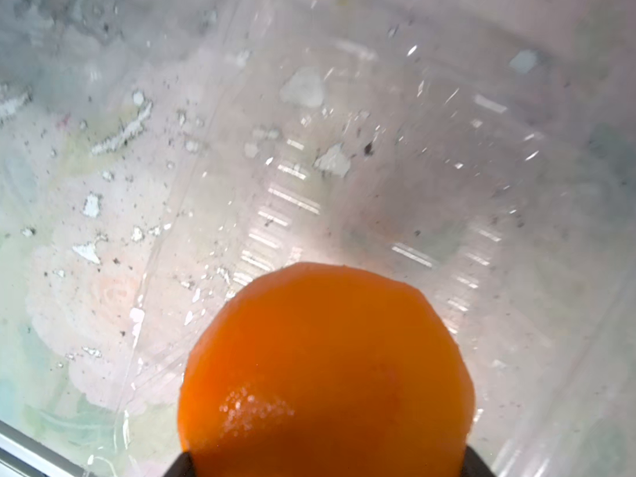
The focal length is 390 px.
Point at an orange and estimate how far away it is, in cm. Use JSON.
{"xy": [328, 392], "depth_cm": 7.5}
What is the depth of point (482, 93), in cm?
18.3
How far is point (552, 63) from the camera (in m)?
0.177
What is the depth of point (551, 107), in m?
0.181
